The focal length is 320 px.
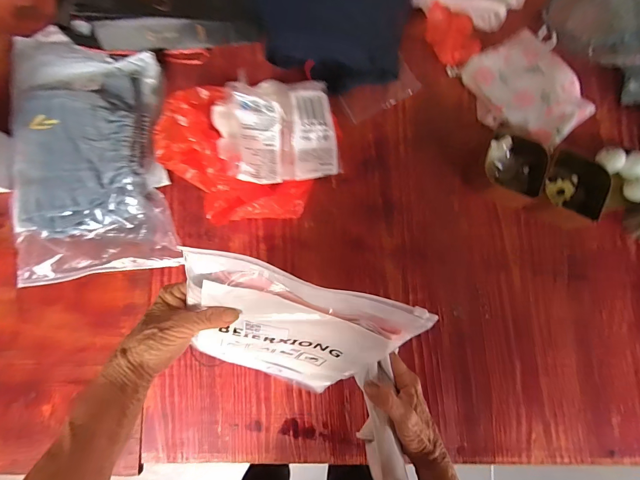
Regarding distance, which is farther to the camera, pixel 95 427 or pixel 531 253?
pixel 531 253

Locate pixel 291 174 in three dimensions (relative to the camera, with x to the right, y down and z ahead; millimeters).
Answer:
(-46, -105, 512)

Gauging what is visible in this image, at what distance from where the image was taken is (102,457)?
269mm

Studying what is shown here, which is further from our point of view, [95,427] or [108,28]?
[108,28]

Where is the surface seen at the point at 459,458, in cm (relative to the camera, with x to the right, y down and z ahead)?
(22.7, 35.4, 51.3)

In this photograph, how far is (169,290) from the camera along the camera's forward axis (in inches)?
13.10

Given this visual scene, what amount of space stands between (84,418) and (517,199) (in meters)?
0.629

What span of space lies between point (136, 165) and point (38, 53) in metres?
0.344

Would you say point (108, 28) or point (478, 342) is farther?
point (108, 28)

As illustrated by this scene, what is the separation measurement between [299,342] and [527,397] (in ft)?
1.352

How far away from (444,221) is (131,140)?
1.833 ft

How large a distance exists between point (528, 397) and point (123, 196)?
760 mm

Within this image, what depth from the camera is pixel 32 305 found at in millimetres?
571

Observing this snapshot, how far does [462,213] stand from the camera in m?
0.557

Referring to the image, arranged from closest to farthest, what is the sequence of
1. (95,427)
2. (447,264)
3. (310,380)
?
(95,427) < (310,380) < (447,264)

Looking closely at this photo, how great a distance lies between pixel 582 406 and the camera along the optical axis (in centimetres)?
51.5

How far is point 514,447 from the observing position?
1.681 feet

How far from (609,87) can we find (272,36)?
0.606 m

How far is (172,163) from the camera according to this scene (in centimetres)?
56.0

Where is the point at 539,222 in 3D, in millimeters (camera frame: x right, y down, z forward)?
(370, -30, 535)

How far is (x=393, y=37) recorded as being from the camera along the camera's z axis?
1.691 ft

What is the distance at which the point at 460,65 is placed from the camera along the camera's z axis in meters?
0.577

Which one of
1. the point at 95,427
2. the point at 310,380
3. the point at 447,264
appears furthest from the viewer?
the point at 447,264
